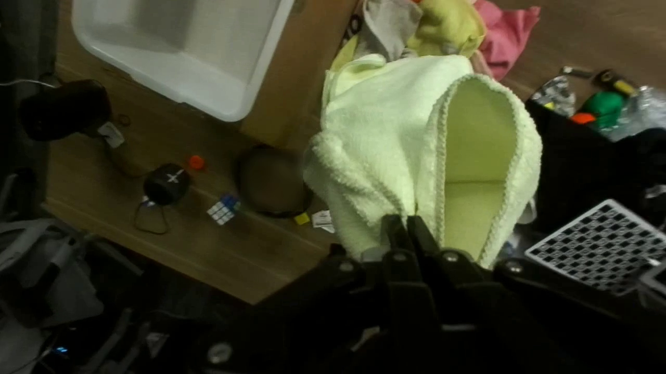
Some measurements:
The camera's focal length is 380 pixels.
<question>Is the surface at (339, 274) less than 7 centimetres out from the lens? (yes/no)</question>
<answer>no</answer>
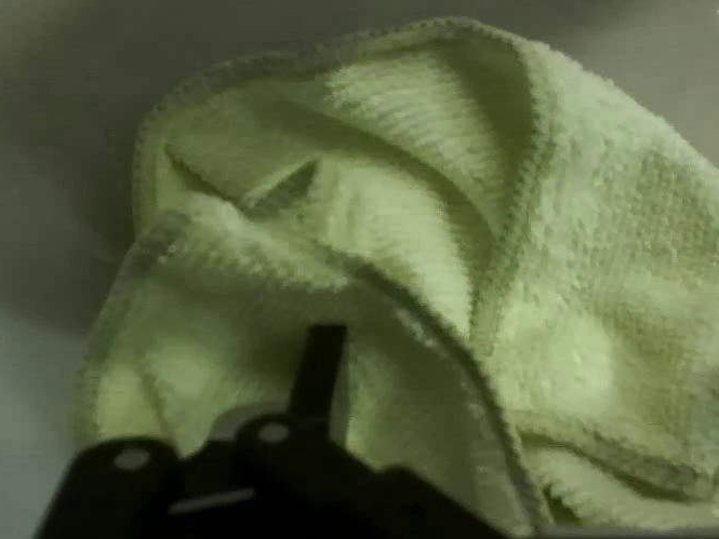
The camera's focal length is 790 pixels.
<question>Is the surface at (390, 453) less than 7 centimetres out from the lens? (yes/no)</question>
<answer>no</answer>
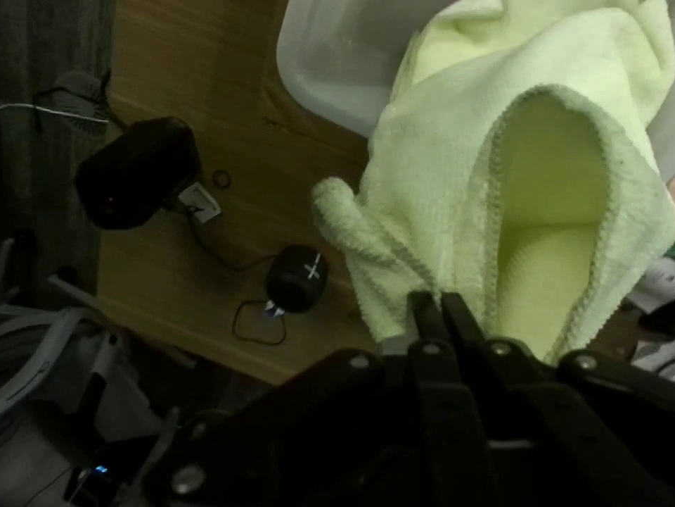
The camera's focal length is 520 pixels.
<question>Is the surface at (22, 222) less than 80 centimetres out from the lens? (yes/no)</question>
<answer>no</answer>
